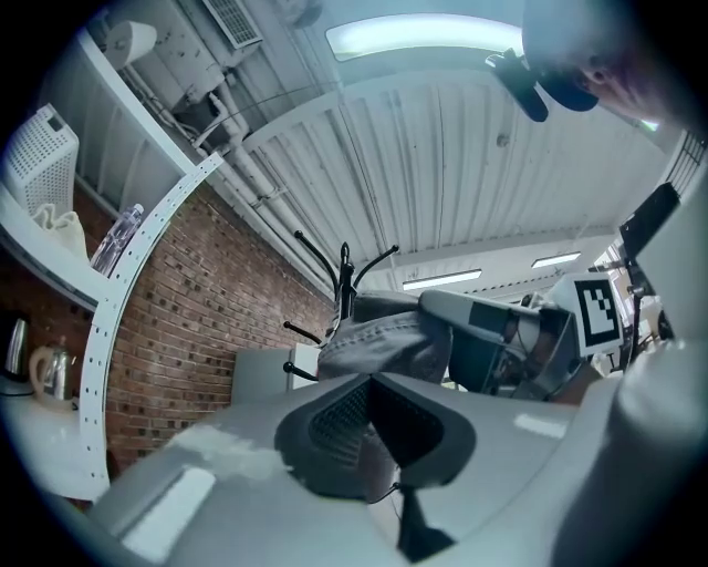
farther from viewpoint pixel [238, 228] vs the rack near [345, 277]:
pixel [238, 228]
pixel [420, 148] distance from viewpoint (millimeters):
1088
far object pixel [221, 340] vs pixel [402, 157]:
pixel [402, 157]
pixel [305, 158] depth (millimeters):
1165
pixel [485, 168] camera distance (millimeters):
1146
